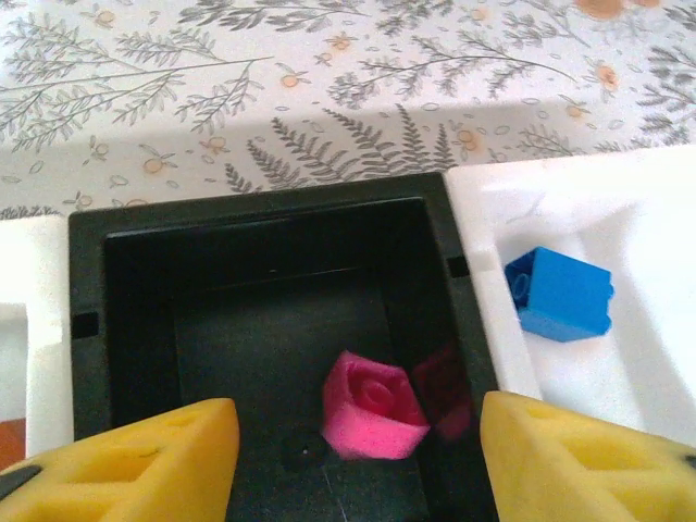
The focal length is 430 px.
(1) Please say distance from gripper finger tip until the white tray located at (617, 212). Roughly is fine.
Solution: 175 mm.
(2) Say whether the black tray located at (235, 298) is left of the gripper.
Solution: Yes.
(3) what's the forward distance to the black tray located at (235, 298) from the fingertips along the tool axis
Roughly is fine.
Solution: 101 mm.
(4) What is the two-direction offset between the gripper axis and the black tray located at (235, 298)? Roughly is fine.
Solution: Left 56 mm, then down 30 mm.
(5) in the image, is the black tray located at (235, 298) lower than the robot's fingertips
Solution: No.
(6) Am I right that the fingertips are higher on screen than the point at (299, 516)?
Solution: Yes.
